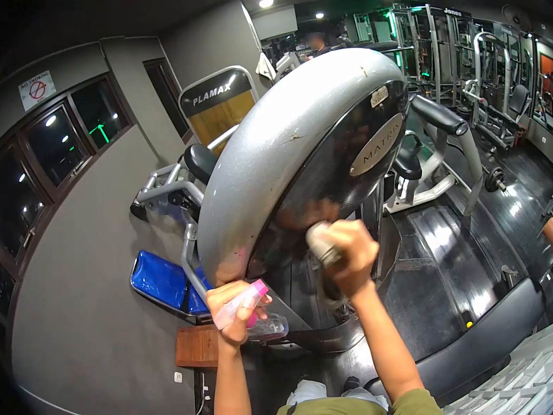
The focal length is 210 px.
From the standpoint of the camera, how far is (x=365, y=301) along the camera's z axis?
0.300m

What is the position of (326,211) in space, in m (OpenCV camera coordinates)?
(0.070, 0.006, 0.294)

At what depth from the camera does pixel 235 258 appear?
269 mm

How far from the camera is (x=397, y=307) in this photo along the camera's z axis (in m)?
1.162

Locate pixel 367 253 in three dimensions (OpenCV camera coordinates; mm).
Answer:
(122, 62, 263)

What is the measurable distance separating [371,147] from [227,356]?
0.366 metres

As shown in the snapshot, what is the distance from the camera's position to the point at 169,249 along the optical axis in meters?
1.689

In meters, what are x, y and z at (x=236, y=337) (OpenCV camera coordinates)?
(-0.053, 0.160, 0.225)

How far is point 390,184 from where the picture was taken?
0.764 metres

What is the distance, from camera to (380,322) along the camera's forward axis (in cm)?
28.5

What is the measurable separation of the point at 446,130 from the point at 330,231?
1.339 meters

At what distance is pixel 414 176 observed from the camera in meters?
1.219

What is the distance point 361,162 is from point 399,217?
1.697 metres

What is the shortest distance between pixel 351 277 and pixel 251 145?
0.720ft

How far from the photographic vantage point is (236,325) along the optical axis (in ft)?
0.736

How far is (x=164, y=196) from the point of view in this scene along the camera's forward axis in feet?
4.105

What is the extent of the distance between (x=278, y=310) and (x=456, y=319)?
1.243m
